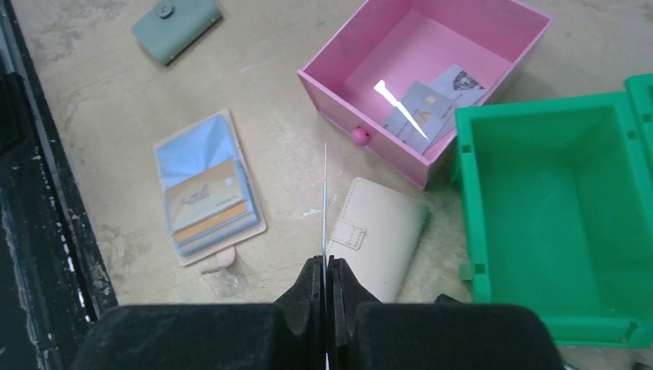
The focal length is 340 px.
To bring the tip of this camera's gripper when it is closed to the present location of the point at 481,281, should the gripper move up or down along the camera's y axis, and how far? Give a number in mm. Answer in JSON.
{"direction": "down", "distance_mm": 28}

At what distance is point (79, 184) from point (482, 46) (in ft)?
1.675

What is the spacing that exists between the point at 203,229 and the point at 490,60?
349 millimetres

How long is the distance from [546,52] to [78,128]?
58.2cm

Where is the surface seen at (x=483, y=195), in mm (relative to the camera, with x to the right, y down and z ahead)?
(144, 6, 317)

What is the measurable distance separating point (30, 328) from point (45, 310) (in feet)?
0.072

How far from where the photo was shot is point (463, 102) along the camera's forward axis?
13.48 inches

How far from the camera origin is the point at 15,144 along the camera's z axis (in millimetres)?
457

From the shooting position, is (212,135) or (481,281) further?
(212,135)

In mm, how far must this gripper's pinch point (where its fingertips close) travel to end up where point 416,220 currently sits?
178

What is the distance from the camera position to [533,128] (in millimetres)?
269

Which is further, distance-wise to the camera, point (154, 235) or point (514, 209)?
point (154, 235)

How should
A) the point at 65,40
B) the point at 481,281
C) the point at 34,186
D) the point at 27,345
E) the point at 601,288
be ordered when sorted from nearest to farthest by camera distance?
the point at 481,281
the point at 601,288
the point at 27,345
the point at 34,186
the point at 65,40

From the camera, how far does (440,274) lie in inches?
12.11

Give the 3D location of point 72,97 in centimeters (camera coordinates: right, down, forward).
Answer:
(-36.8, -12.9, 46.8)

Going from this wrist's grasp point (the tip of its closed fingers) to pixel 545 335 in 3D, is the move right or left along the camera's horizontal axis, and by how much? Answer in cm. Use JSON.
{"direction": "right", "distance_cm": 2.3}

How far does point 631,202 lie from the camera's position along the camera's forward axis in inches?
9.08

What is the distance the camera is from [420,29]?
0.377m

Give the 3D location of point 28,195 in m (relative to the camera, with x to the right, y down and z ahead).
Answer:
(-0.395, 0.009, 0.430)

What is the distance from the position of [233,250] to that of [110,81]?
31.6 centimetres

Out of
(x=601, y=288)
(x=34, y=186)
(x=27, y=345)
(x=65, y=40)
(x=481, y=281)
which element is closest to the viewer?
(x=481, y=281)

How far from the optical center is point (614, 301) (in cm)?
25.7

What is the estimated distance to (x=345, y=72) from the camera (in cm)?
36.6

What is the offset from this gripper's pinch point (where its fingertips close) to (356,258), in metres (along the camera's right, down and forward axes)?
(0.023, 0.026, 0.149)

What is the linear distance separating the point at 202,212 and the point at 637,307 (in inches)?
14.79

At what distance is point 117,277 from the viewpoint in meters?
0.375
